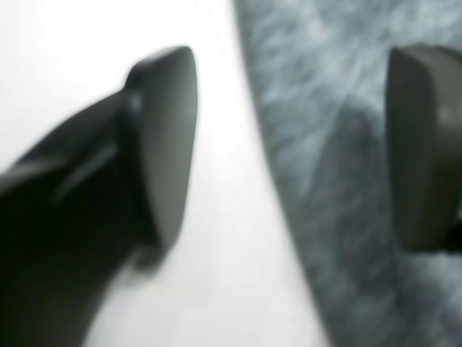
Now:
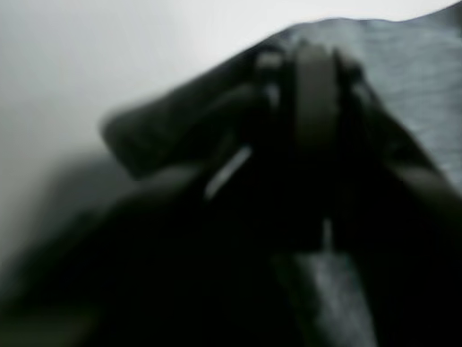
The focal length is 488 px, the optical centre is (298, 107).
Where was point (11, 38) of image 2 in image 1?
out of view
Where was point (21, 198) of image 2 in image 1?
out of view
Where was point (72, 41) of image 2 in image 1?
out of view
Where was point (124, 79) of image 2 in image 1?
out of view
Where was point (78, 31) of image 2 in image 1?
out of view
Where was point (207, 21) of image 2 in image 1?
out of view
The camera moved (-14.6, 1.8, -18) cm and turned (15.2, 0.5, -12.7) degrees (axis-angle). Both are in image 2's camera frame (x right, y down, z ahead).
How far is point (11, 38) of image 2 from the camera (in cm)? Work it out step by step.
Match in image 1: out of view, so can't triangulate
Depth ≈ 20.8 cm
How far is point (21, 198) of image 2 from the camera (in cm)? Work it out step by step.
Match in image 1: out of view, so can't triangulate
Depth ≈ 19.0 cm
